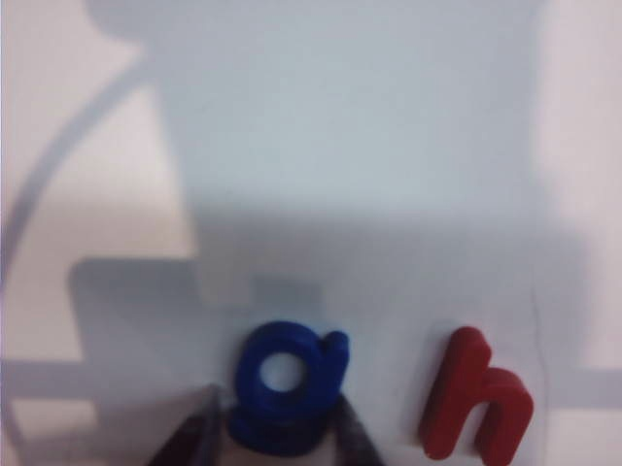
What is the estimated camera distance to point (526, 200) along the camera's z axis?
0.085 m

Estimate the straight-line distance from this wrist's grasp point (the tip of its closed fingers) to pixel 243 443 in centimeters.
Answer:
1.2

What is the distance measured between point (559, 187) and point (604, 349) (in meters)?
0.039

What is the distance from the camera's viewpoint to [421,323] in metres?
0.094

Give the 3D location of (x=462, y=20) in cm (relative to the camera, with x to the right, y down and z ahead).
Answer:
(2.4, -3.5, 7.4)

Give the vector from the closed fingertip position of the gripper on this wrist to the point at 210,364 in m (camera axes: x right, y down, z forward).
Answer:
(-0.015, -0.008, 0.002)

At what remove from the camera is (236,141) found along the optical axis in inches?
3.21

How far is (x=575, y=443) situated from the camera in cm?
10.4

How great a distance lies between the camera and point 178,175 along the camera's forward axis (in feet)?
0.275

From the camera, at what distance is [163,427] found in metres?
0.104

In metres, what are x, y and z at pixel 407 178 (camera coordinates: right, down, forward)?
(0.017, -0.010, 0.084)

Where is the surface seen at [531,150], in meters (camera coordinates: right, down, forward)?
(0.039, -0.015, 0.081)

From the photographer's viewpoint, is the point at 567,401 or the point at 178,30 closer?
the point at 178,30

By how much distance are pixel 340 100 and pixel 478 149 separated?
2.7 cm

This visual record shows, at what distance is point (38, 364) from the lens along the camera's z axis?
99mm

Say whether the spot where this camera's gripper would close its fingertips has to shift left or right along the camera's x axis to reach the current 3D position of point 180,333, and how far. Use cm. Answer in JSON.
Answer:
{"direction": "left", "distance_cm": 2.1}

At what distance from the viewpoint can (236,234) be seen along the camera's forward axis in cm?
8.8

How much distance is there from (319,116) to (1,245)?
69mm

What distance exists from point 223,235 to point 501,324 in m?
0.061

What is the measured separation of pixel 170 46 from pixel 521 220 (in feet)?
0.236

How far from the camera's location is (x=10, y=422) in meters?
0.105

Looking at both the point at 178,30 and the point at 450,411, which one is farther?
the point at 450,411
